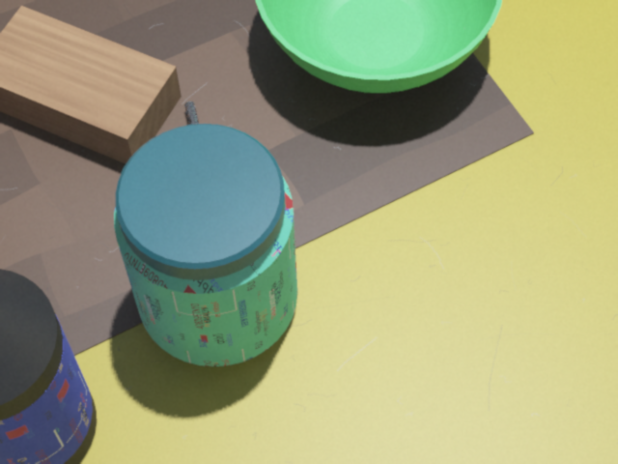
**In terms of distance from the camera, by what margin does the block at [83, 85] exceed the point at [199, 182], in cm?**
12.7 cm

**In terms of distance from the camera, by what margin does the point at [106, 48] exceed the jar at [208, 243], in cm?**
15.6 cm

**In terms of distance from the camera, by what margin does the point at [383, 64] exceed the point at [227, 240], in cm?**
17.7 cm

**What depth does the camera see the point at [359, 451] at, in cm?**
62.9 cm

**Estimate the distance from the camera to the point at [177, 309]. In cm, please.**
59.3 cm

